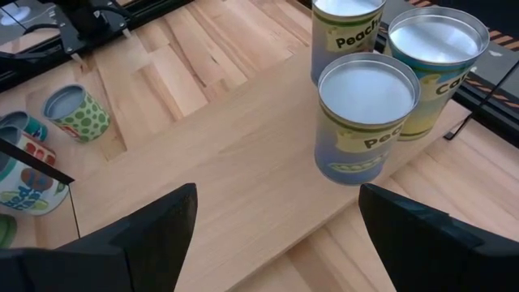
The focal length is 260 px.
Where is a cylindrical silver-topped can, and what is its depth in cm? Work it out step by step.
Position in the image: (346, 19)
Endpoints: (312, 41), (375, 42)
Apparent size = sqrt((375 - 312)^2 + (42 - 41)^2) = 63 px
Actual size ≈ 6.1 cm
Distance = focal length * actual size / apparent size = 260 * 6.1 / 63 = 25.2 cm
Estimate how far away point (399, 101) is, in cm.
17.7
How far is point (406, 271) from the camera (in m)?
0.079
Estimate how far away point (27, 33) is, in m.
0.606
